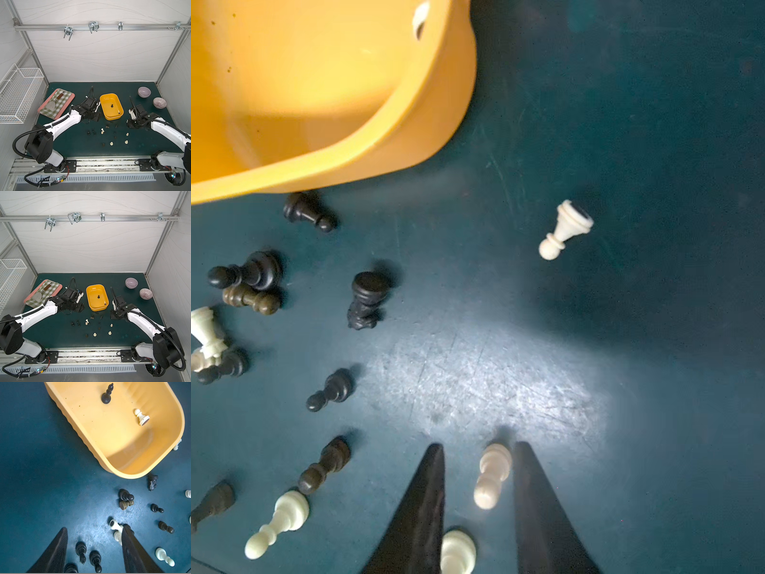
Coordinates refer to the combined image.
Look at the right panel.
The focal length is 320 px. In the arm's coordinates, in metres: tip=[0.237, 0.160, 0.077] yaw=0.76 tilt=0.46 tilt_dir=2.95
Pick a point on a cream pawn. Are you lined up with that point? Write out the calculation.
Cream pawn: pixel (492, 475)
Where the gripper would land: (506, 377)
Offset right in the image ≈ -0.004 m
Offset up in the image ≈ -0.040 m
Image right, in the arm's axes = (cos(yaw), sin(yaw)) = (cos(0.76), sin(0.76)) = (0.725, 0.689)
Image up, in the arm's axes = (-sin(yaw), cos(yaw)) = (-0.689, 0.725)
Move = offset right · image right + offset up · image up = -0.004 · (0.725, 0.689) + (-0.040) · (-0.689, 0.725) = (0.025, -0.032) m
Target = tip + move = (0.237, 0.160) + (0.025, -0.032) = (0.262, 0.128) m
Distance to move = √(0.025² + (-0.032)²) = 0.041 m
Lined up (within 0.02 m)? 0.041 ≥ 0.02, so no
